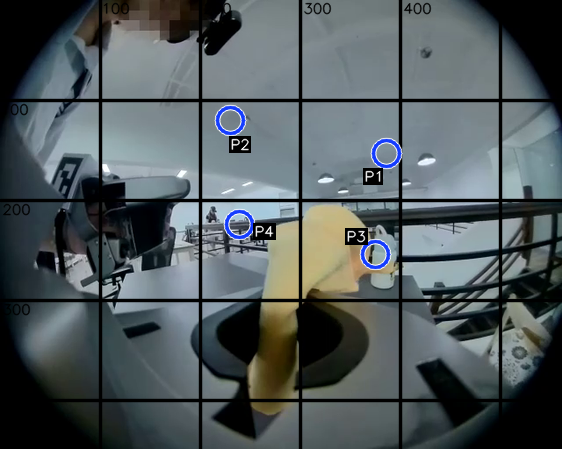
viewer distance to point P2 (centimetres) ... 270
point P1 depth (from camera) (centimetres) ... 396
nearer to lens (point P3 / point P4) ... point P3
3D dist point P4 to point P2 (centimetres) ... 311
